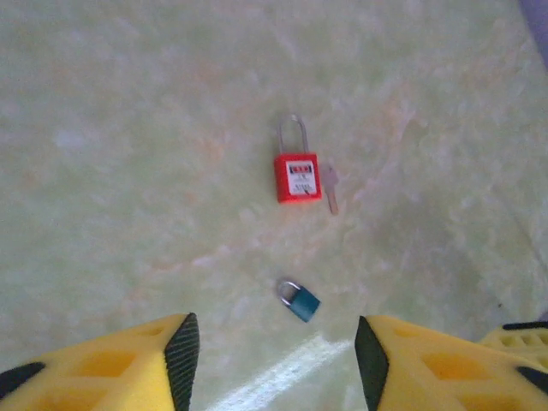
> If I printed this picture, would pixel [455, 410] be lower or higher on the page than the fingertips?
lower
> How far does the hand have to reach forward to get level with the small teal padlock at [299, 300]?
161mm
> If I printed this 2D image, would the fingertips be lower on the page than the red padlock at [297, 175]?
yes
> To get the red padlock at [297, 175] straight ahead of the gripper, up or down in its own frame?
down
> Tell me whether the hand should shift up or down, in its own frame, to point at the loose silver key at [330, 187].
down
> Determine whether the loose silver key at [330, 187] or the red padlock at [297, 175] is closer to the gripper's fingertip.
the red padlock
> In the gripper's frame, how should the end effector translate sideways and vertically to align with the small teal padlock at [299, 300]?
right 19mm and down 156mm
